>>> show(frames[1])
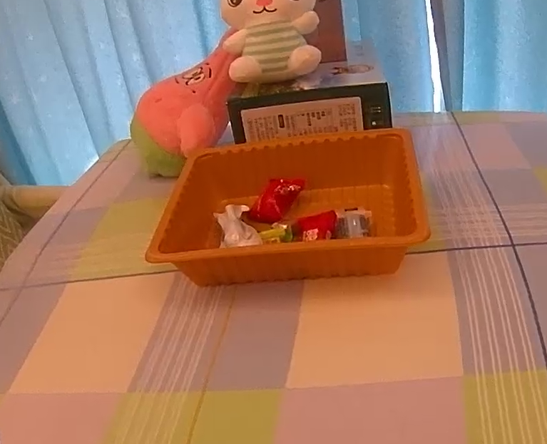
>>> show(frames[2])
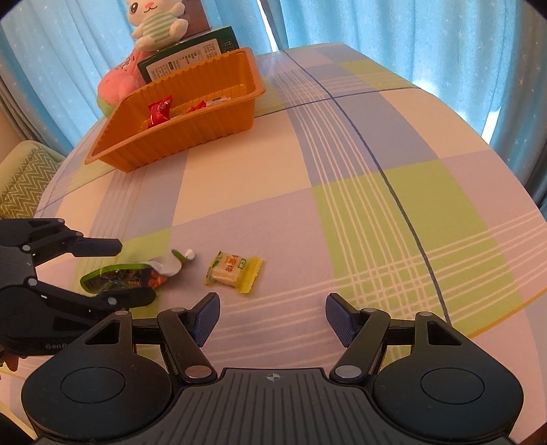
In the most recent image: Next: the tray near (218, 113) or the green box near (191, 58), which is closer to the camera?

Weighing the tray near (218, 113) against the green box near (191, 58) for camera distance, the nearer is the tray.

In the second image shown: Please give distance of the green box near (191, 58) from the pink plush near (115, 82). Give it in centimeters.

Measured in 3D, the distance from the green box near (191, 58) to the pink plush near (115, 82) is 21.8 centimetres.

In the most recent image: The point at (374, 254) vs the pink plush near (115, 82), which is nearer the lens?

Comparing how far the point at (374, 254) and the pink plush near (115, 82) are from the camera, the nearer is the point at (374, 254).

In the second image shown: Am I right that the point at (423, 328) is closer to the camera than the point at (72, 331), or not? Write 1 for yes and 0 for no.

1

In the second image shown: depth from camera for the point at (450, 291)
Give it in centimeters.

The distance between the lens and the point at (450, 291) is 15.0 centimetres.

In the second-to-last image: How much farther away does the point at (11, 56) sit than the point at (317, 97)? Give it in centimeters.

Behind the point at (317, 97), at a greater camera distance, sits the point at (11, 56), by 65.4 centimetres.

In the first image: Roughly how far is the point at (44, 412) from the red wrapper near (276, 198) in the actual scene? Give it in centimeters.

The estimated distance from the red wrapper near (276, 198) to the point at (44, 412) is 34.2 centimetres.

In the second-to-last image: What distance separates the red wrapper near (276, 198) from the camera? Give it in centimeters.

From the lens, the red wrapper near (276, 198) is about 61.7 centimetres away.

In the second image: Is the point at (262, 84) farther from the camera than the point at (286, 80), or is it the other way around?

As for the point at (262, 84) and the point at (286, 80), the farther away is the point at (286, 80).

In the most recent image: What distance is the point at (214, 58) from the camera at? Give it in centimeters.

The depth of the point at (214, 58) is 37.0 centimetres.

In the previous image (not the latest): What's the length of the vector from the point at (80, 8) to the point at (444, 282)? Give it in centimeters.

Between the point at (80, 8) and the point at (444, 282), the distance is 105.6 centimetres.

